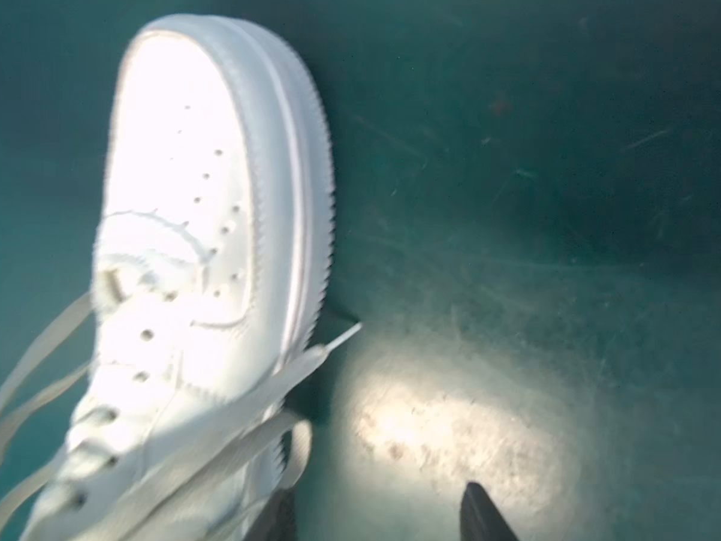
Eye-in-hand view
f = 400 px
nearest to cam (point x=35, y=311|point x=252, y=244):
point x=252, y=244
spatial distance point x=252, y=244 to point x=35, y=311:
221 mm
lens-to-point x=261, y=52 distance:
136 mm
point x=677, y=411 camera distance:
133 mm
point x=526, y=159 depth estimate:
137 mm
distance camera to point x=246, y=480:
153 mm
Euclidean point x=246, y=480–point x=526, y=159:
149 mm
